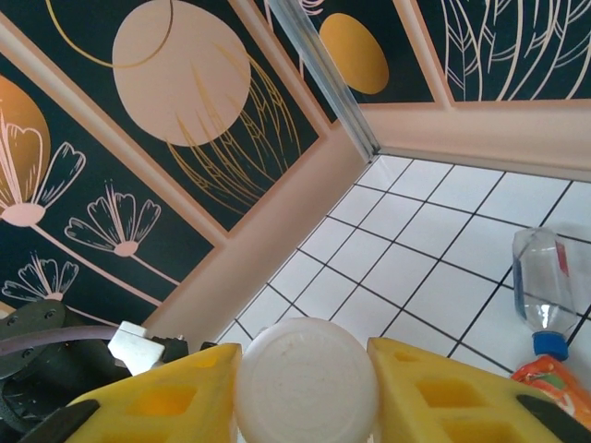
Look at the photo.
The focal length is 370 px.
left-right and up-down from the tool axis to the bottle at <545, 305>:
right by 29.2 cm, down by 20.2 cm
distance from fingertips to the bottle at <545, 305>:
44.7 cm
